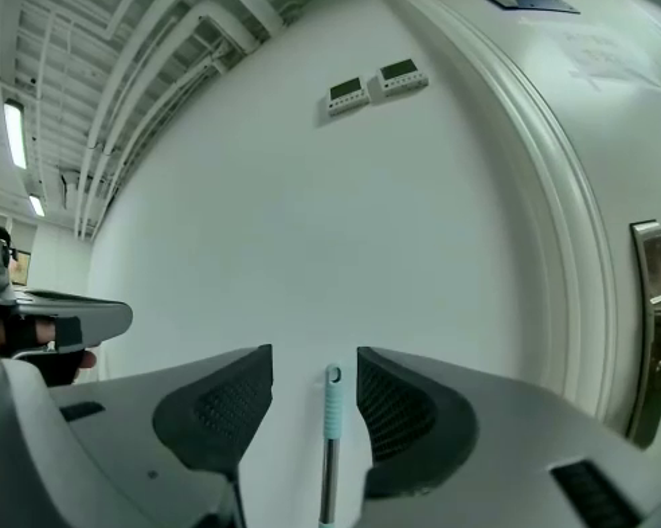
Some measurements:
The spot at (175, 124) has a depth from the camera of 91.6 centimetres.
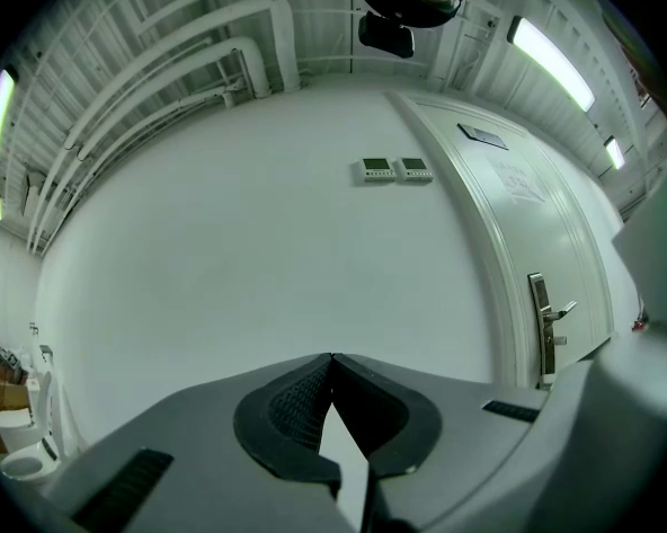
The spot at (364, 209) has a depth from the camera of 38.6 centimetres.
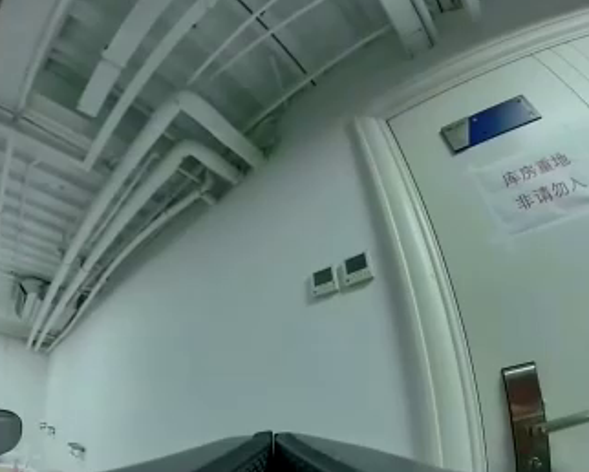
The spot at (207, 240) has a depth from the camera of 147.9 centimetres.
